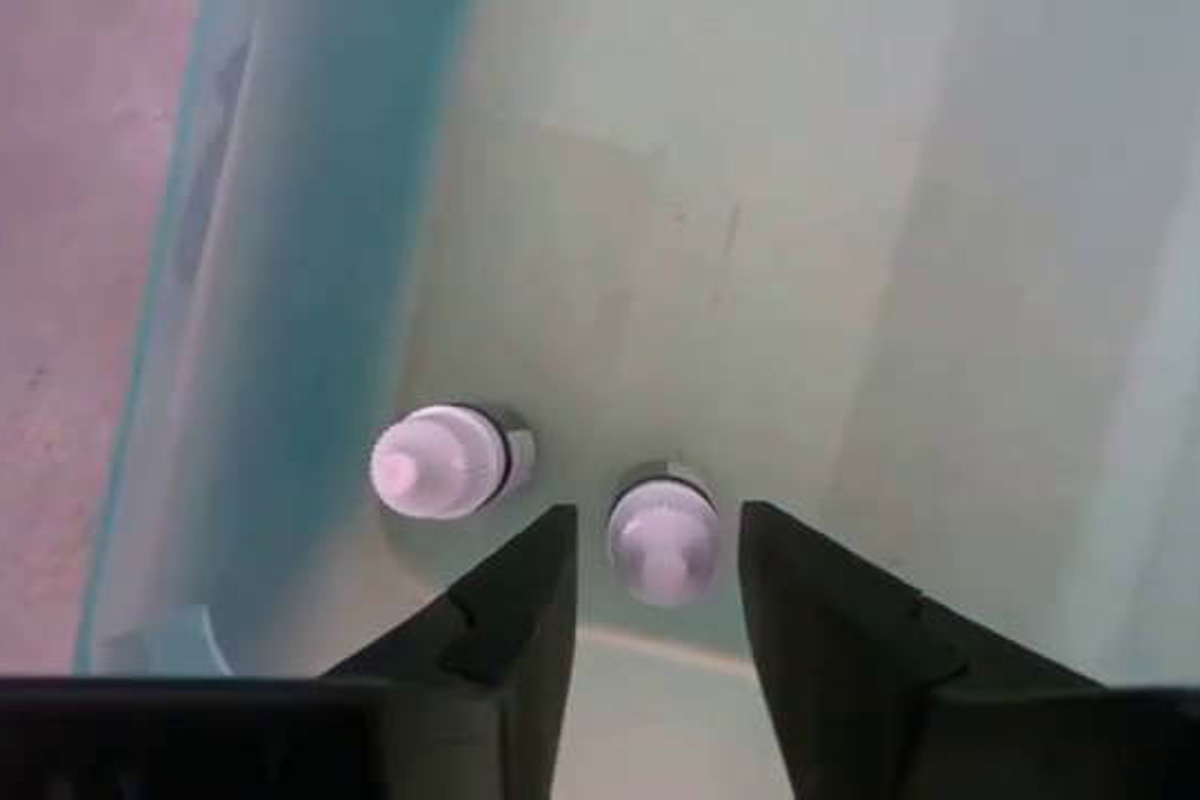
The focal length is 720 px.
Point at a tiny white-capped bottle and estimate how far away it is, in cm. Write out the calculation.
Location: (452, 456)
Endpoints: (452, 405), (452, 518)
Apparent span = 518 - 405 = 113 px
Physical span ≈ 1.7 cm
Depth = focal length * physical span / apparent span = 720 * 1.7 / 113 = 10.8 cm
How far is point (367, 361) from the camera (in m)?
0.141
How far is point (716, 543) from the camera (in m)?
0.102
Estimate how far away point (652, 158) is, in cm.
13.7
